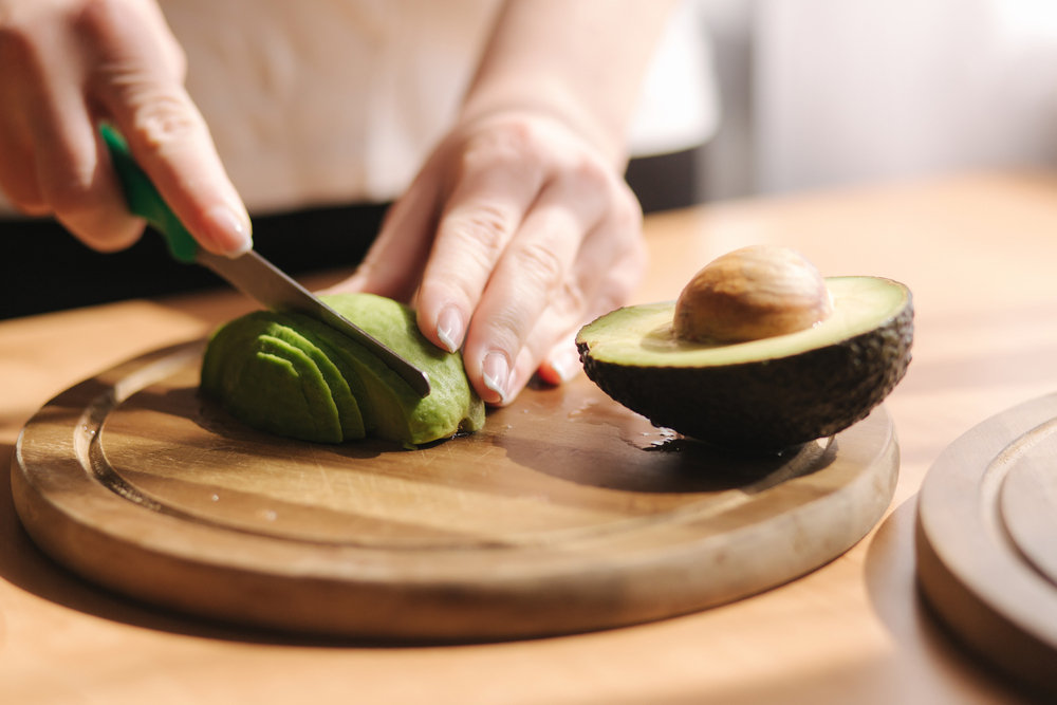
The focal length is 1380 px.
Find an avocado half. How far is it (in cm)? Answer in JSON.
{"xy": [757, 369], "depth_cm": 36.6}
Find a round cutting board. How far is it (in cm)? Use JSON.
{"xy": [431, 514], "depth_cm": 37.3}
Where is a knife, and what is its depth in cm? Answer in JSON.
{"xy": [242, 266], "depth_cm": 46.2}
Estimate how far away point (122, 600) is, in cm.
36.5
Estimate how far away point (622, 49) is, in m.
0.63
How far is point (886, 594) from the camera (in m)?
0.35
